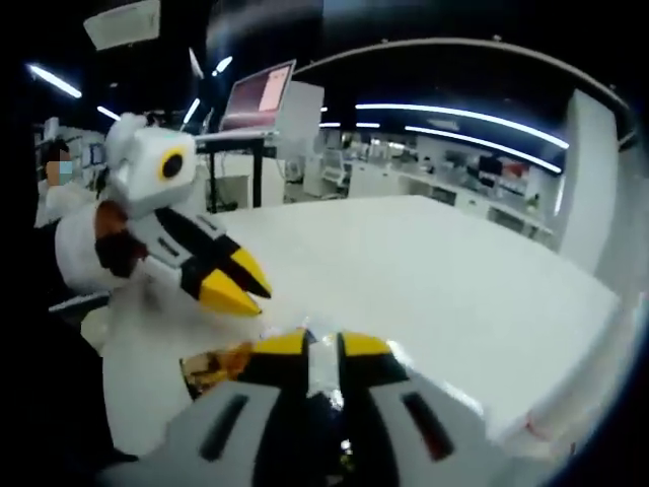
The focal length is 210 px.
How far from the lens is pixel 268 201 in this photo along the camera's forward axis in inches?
82.04

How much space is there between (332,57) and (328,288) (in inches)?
164.07

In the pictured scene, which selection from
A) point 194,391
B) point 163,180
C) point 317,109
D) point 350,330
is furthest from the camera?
point 317,109

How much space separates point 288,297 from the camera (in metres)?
0.216

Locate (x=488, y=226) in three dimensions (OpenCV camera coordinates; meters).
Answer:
(0.613, -0.052, 0.621)

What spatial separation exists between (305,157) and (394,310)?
14.353 ft

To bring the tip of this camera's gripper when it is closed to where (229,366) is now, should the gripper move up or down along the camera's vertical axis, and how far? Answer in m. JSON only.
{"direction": "down", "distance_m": 0.038}

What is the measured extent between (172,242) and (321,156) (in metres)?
3.719

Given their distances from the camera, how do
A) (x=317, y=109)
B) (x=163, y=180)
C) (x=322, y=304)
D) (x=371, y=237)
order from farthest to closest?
(x=317, y=109) → (x=371, y=237) → (x=322, y=304) → (x=163, y=180)

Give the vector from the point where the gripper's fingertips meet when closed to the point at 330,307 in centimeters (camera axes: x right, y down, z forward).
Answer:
(-0.5, 1.3, 8.2)

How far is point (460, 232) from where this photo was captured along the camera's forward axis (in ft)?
1.639

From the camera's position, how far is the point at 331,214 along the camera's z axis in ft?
1.615

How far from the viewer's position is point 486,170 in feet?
12.153

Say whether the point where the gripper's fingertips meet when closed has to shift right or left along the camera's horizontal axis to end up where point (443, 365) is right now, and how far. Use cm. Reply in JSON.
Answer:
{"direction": "right", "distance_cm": 9.4}

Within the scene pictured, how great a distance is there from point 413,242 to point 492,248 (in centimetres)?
26.1

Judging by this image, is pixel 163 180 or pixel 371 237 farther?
pixel 371 237

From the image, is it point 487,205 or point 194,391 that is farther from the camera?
point 487,205

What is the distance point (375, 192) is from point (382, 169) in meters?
0.325

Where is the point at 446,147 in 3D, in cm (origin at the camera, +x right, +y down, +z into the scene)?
(303.0, -230.1, 426.7)

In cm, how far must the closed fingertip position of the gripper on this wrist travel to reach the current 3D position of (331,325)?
6.4

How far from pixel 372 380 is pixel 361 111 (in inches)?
234.82

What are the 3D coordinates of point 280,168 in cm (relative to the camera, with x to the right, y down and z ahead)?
(-43.5, -71.4, 200.5)

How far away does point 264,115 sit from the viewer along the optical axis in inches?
20.89

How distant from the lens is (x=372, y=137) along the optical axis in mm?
5009

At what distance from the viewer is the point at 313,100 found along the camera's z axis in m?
4.111

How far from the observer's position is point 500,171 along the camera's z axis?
3.417 metres

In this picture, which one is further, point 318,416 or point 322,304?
point 322,304
